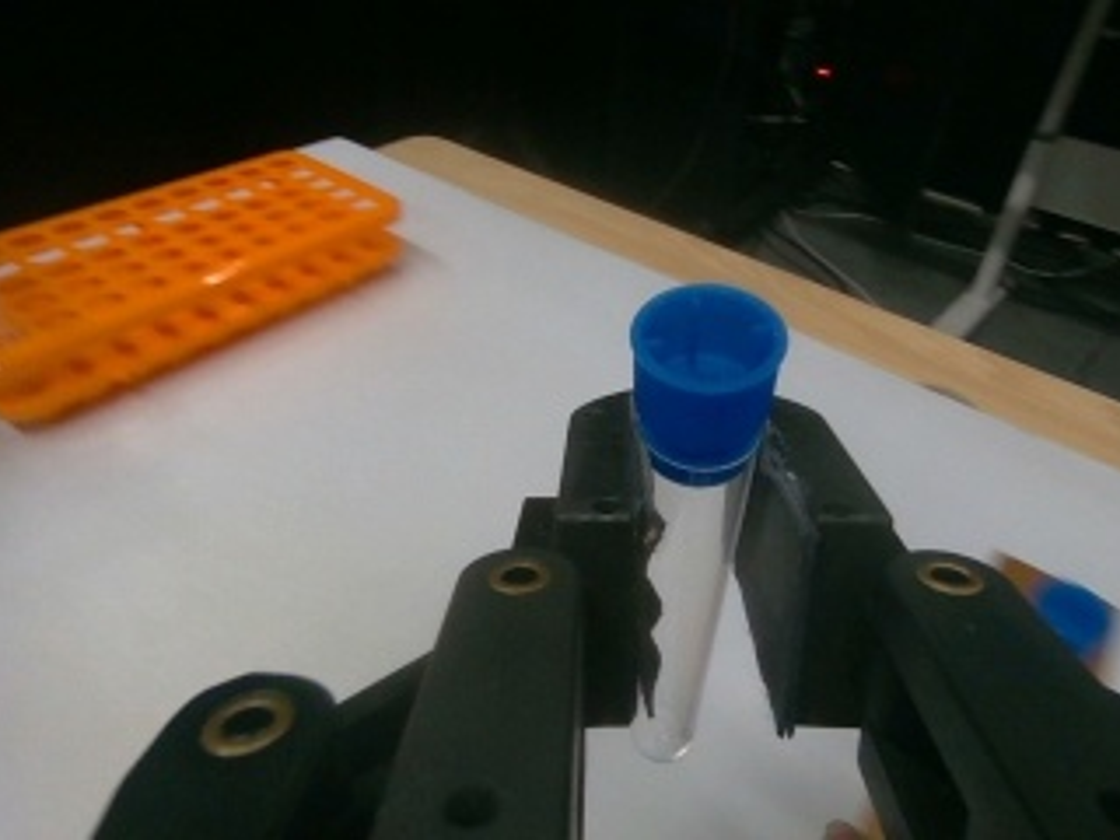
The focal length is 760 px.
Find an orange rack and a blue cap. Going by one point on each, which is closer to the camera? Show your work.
Orange rack: pixel (148, 274), depth: about 39.8 cm
Blue cap: pixel (705, 327), depth: about 7.3 cm
Depths: 7.3 < 39.8
Closer to the camera: blue cap
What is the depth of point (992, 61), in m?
1.596
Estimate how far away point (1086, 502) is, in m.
0.369
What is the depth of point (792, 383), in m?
0.432
